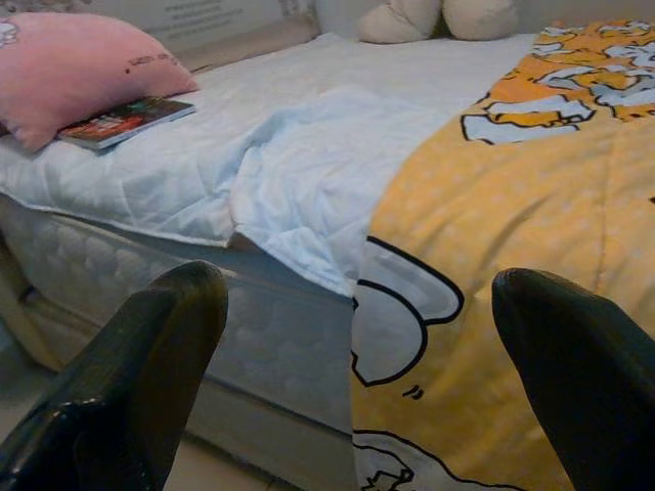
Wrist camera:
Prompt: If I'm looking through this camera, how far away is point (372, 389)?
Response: 42 centimetres

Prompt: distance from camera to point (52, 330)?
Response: 91 centimetres

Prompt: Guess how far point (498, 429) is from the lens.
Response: 34 centimetres

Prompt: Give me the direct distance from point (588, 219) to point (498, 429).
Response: 18 centimetres

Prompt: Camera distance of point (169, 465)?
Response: 7 centimetres

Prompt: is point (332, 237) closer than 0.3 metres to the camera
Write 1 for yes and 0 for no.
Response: 0

